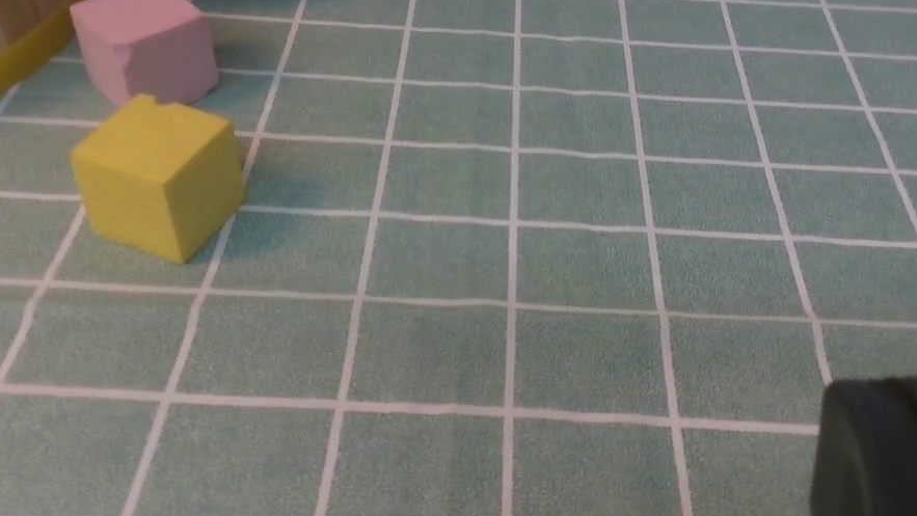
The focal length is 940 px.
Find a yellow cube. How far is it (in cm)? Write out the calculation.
Position in the image: (155, 165)
Endpoints: (75, 147), (240, 204)
Size in pixels = sqrt((240 - 75)**2 + (204 - 147)**2) = 175 px
True size ~ 5.5 cm
Distance from the camera = focal length * true size / size in pixels = 940 * 5.5 / 175 = 29.5 cm
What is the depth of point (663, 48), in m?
0.415
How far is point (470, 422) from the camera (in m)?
0.270
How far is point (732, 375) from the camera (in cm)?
28.6
